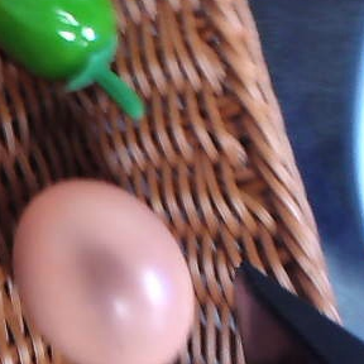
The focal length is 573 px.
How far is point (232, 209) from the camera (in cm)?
16.5
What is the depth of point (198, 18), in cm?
15.9
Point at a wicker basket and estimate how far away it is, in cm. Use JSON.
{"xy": [223, 93], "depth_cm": 16.0}
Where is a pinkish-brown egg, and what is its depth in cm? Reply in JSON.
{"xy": [102, 276], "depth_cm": 14.4}
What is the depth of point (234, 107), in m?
0.159
